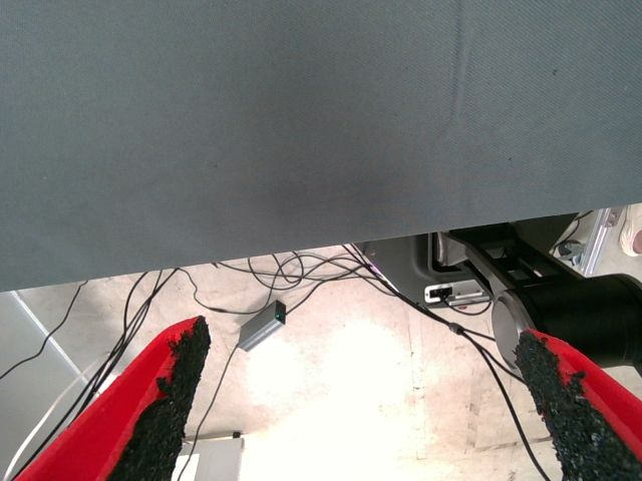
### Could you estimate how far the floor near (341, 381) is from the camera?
71.0 inches from the camera.

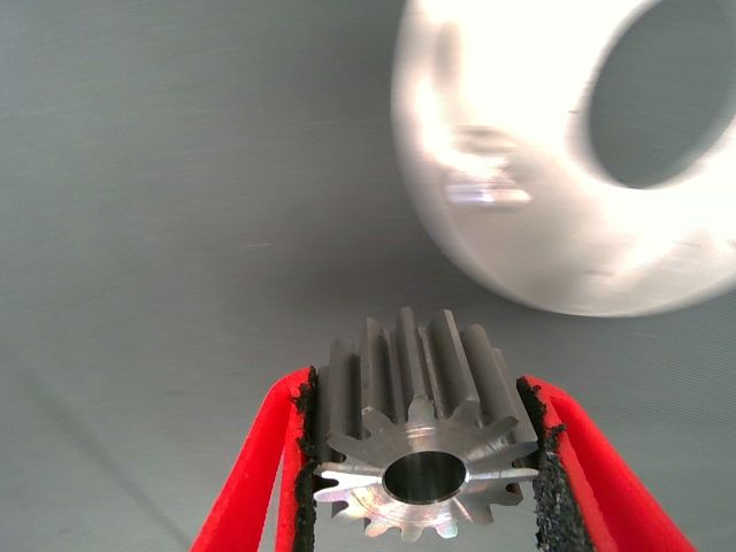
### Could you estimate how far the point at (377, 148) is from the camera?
5.0 inches from the camera.

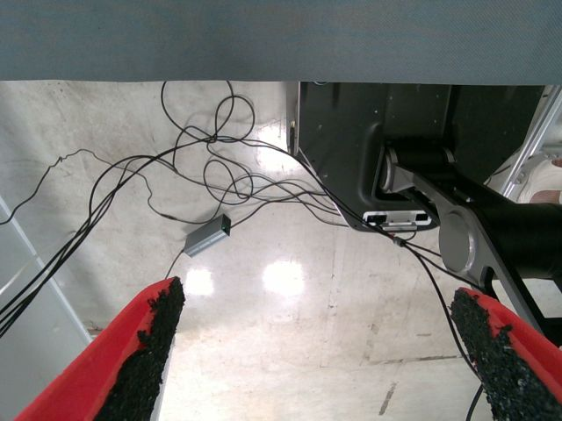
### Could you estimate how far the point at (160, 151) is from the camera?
48.3 inches from the camera.

